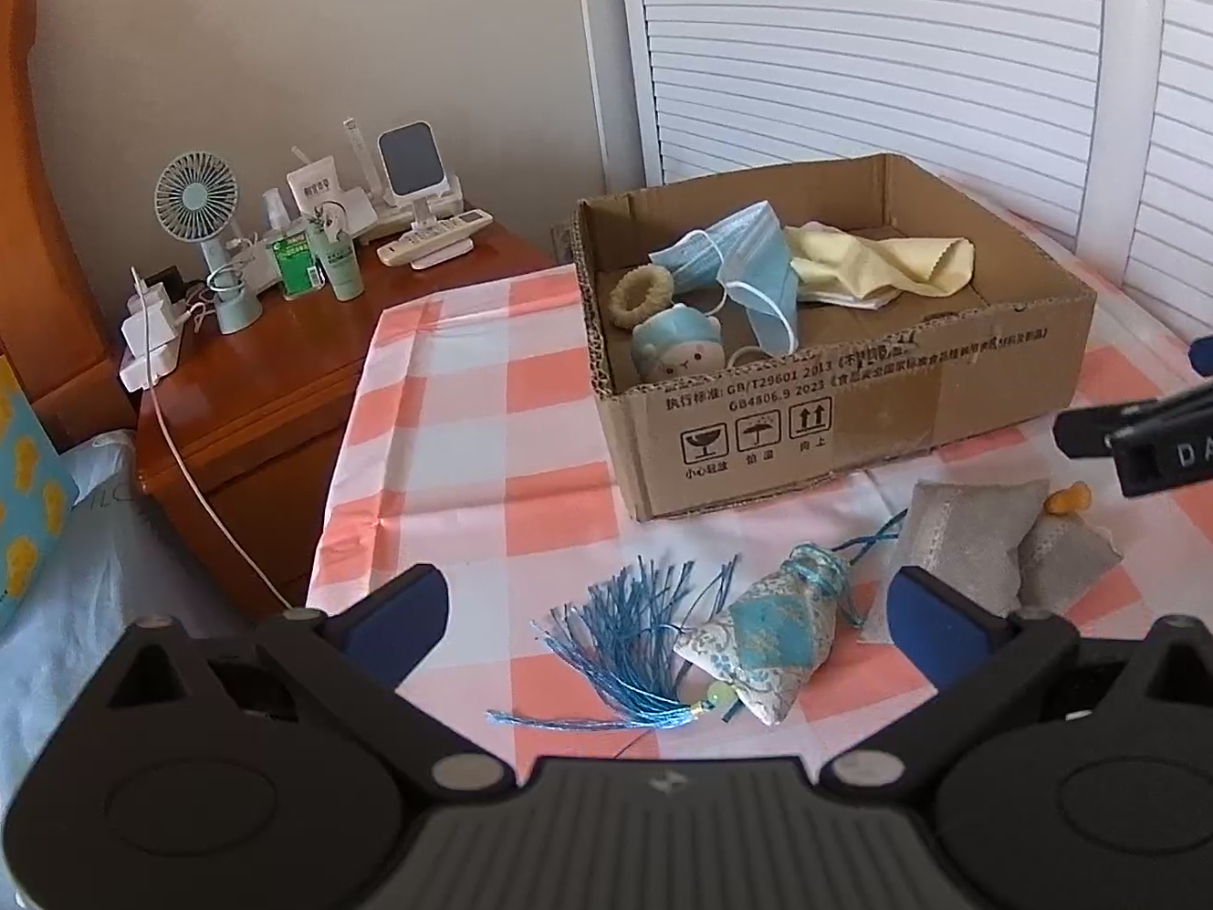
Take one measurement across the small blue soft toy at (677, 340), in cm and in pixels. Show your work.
Real size ≈ 4.5 cm
Endpoints: (631, 348), (720, 334)
Size in the image = √((720 − 631)² + (348 − 334)²) = 90 px
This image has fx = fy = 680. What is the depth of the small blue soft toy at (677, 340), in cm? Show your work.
Depth = focal length × real size / size in the image = 680 × 4.5 / 90 = 34.0 cm
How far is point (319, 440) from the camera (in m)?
0.567
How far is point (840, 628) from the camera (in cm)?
26.0
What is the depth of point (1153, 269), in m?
0.438
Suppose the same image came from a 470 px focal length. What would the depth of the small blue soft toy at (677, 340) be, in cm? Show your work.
Depth = focal length × real size / size in the image = 470 × 4.5 / 90 = 23.5 cm
